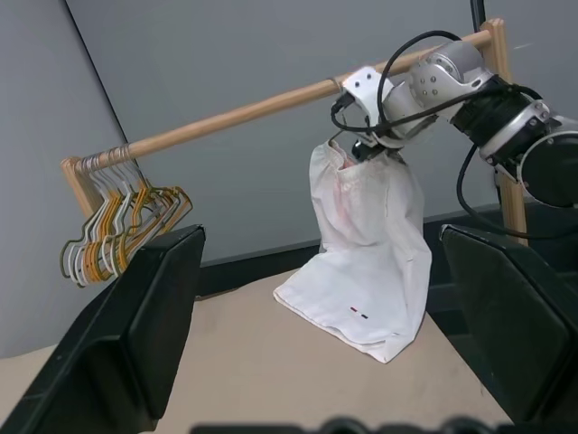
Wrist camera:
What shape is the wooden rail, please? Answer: A long, straight rod
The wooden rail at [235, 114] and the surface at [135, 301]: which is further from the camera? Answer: wooden rail at [235, 114]
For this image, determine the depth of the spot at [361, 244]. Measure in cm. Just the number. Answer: 60.6
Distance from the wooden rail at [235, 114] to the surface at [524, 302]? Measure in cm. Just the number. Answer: 59.3
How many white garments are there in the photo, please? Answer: There is one white garment.
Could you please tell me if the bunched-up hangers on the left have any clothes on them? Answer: No, the hangers on the left are empty.
